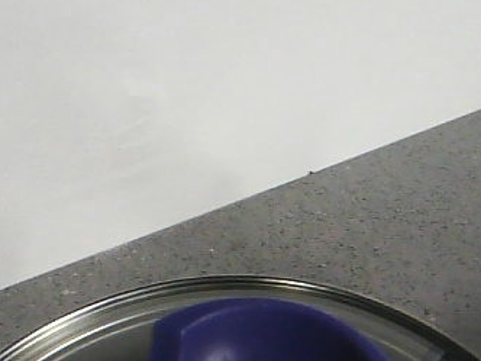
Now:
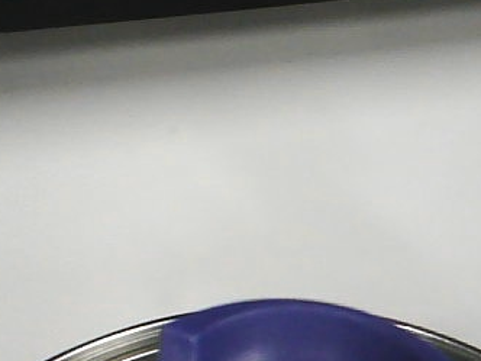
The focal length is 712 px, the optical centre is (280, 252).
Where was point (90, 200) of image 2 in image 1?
out of view
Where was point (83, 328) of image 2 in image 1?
out of view
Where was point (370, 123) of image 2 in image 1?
out of view
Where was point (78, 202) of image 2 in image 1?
out of view
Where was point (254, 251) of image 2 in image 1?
out of view
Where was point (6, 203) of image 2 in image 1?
out of view
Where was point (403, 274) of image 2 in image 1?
out of view
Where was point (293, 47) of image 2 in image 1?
out of view
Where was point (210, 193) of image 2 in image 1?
out of view
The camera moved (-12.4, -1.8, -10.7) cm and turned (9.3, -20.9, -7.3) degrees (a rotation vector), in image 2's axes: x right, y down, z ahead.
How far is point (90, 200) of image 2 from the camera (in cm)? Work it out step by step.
Same point in image 1: out of view, so can't triangulate
Estimated depth: about 39.7 cm
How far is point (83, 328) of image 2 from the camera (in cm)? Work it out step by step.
Same point in image 1: out of view, so can't triangulate
Estimated depth: about 43.8 cm
